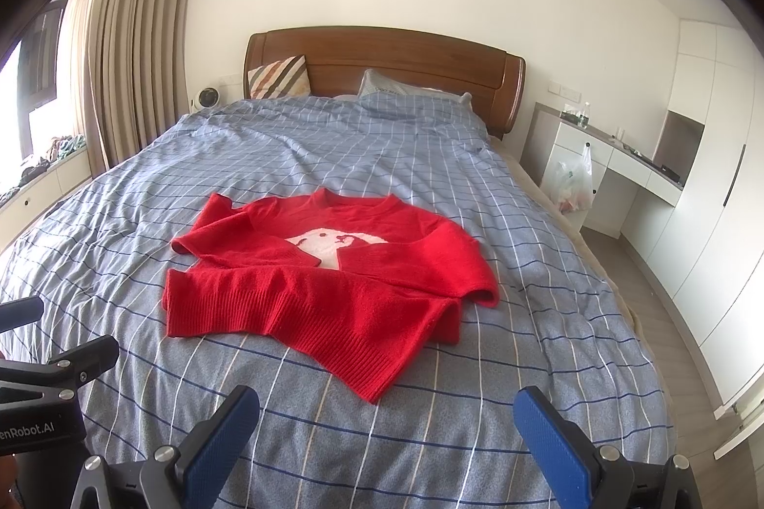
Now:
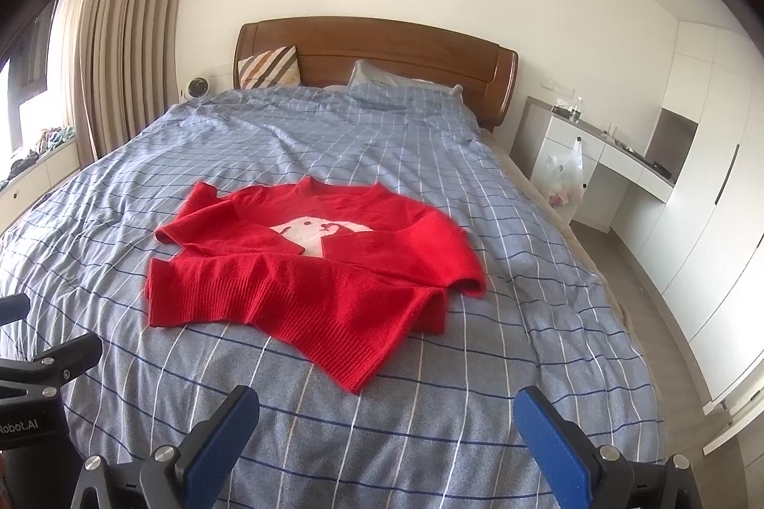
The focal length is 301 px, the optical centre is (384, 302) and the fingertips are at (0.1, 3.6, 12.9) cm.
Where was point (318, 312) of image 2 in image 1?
[335, 324]
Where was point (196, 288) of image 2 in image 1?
[214, 300]
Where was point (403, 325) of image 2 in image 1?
[419, 336]
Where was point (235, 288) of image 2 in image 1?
[253, 300]
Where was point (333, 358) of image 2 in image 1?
[351, 369]
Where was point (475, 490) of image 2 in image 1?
[488, 496]
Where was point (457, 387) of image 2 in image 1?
[472, 395]
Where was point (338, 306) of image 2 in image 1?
[355, 318]
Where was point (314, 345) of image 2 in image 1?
[332, 356]
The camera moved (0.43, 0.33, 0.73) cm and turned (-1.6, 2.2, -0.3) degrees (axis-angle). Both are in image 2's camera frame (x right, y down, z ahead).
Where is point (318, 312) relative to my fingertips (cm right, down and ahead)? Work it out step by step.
Match in image 1: (335, 324)
Lens distortion: small
With the camera's turn undone = (335, 324) rotated by (1.6, -2.2, 0.3) degrees = (323, 315)
Shift in x = 323 - 318 = 5 px, too small to triangulate
Depth ≈ 28.8 cm
Right of the camera ≈ -6.5 cm
Down from the camera ≈ 1.0 cm
Offset = (right, down, depth) - fingertips = (-6.5, 1.0, 28.8) - (0.1, 3.6, 12.9) = (-6.6, -2.6, 15.9) cm
Between the fingers? no
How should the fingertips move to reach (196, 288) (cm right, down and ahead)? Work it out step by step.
Match in image 1: (214, 300)
Lens distortion: too large to triangulate
Depth ≈ 27.6 cm
Right of the camera ≈ -20.1 cm
Down from the camera ≈ -1.5 cm
Offset = (right, down, depth) - fingertips = (-20.1, -1.5, 27.6) - (0.1, 3.6, 12.9) = (-20.2, -5.1, 14.7) cm
Between the fingers? no
